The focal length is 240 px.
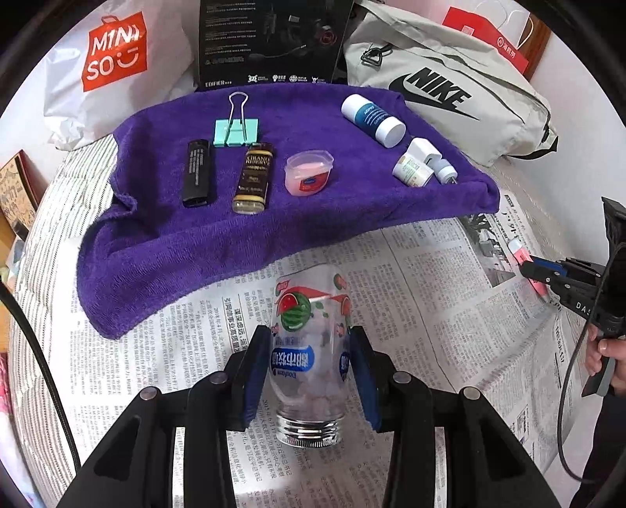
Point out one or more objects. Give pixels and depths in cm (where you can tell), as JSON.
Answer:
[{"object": "pink tub", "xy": [308, 178], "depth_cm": 15.9}, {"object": "teal binder clip", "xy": [236, 131], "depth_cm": 19.0}, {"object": "grey Nike bag", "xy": [450, 86]}, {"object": "newspaper", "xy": [430, 293], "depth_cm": 16.1}, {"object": "blue-white bottle", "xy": [374, 121], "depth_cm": 21.6}, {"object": "Miniso bag", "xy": [114, 55]}]

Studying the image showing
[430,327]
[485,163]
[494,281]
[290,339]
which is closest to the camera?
[290,339]

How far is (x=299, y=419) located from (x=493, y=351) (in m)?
0.16

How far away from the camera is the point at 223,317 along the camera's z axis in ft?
0.43

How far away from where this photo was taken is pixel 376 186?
197 mm

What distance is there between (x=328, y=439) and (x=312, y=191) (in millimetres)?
159

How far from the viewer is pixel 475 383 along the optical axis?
4.97 inches

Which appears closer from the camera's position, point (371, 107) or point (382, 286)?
point (382, 286)

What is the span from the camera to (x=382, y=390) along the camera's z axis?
0.07 metres

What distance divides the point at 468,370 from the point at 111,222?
25.3cm

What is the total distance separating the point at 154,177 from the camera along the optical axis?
163mm

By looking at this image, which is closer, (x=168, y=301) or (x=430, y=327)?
(x=168, y=301)

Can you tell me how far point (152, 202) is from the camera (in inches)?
5.96

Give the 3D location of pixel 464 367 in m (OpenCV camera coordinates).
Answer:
(0.110, 0.068, 0.135)

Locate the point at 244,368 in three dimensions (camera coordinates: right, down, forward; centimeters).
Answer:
(-2.4, 3.6, 8.3)

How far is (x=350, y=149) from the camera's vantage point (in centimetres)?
22.0

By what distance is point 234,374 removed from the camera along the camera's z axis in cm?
8.0

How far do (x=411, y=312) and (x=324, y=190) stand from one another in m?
0.11
